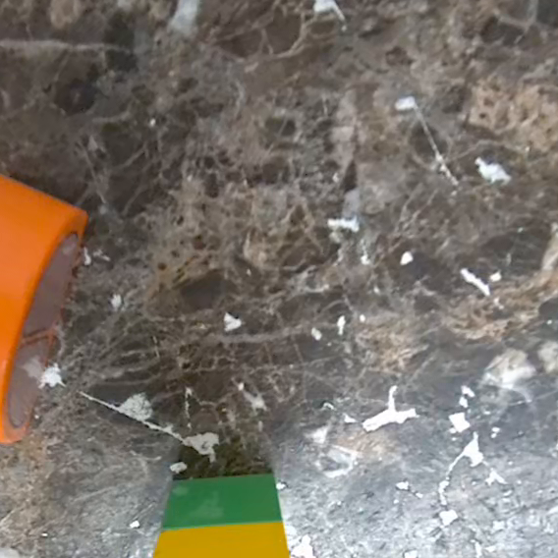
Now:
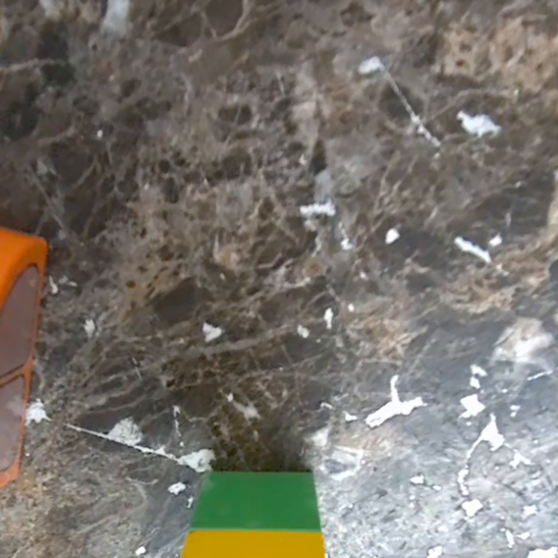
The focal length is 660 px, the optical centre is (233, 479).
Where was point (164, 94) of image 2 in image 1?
[218, 97]
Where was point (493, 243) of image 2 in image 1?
[493, 278]
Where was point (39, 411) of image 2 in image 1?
[55, 375]
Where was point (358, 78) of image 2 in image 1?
[393, 112]
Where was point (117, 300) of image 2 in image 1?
[146, 279]
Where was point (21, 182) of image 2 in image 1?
[70, 154]
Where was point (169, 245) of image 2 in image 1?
[203, 235]
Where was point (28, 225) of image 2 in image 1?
[71, 196]
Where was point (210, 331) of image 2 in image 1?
[231, 321]
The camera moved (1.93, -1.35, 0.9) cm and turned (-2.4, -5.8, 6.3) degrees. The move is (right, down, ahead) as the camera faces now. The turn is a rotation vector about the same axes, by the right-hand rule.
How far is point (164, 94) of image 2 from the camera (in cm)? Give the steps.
Match in image 1: (218, 97)
Lens distortion: small, but non-square pixels can throw off triangulation
Estimated depth ≈ 16.1 cm
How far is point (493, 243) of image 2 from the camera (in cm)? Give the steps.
Match in image 1: (493, 278)
Lens distortion: small, but non-square pixels can throw off triangulation
Estimated depth ≈ 16.7 cm
